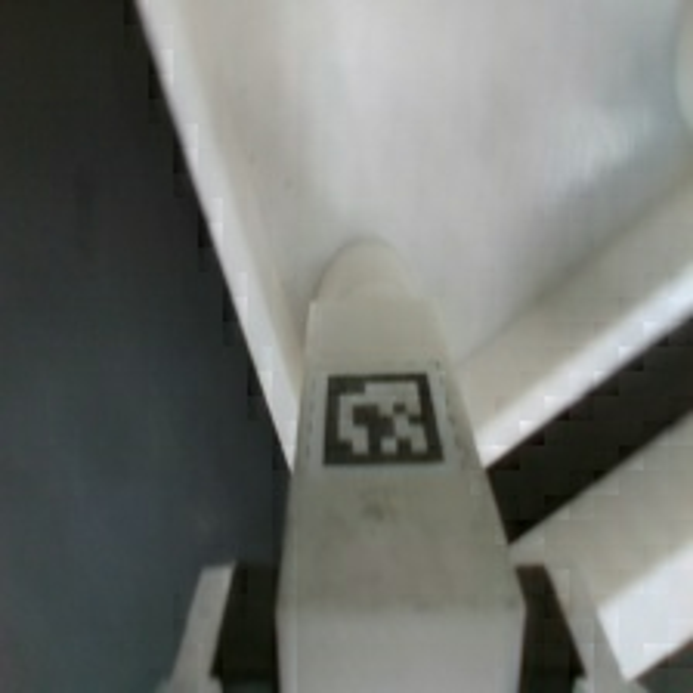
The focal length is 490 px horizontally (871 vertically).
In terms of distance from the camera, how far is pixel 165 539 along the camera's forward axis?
6.30 inches

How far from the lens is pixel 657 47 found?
0.138 meters

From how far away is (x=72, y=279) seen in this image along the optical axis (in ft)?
0.460

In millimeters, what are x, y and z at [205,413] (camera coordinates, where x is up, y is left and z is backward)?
(-13, 45, -152)

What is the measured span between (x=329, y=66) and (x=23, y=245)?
0.296ft

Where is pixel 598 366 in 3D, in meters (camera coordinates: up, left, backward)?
(-0.004, -0.066, -0.131)

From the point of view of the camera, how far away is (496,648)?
6.0 cm

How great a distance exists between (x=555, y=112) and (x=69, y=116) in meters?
0.134

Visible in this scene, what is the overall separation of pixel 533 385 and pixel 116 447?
124 mm

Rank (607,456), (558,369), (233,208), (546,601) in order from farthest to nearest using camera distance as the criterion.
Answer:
(607,456) → (558,369) → (233,208) → (546,601)

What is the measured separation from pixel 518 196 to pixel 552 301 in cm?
2.2

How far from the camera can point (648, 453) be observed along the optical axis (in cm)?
16.7

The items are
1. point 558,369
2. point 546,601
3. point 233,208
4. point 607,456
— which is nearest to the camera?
point 546,601

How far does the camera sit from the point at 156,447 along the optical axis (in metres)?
0.153

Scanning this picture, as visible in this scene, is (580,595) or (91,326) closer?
(580,595)

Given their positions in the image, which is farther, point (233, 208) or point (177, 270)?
point (177, 270)

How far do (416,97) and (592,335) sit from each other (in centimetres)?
6.1

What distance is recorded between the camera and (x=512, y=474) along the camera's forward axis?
165mm

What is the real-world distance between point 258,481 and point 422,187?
0.241 feet

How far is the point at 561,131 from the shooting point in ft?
0.461

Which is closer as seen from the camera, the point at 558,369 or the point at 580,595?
the point at 580,595

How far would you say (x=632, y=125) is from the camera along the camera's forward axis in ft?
0.465

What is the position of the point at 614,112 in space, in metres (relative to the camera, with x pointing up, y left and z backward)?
(0.037, -0.075, -0.141)
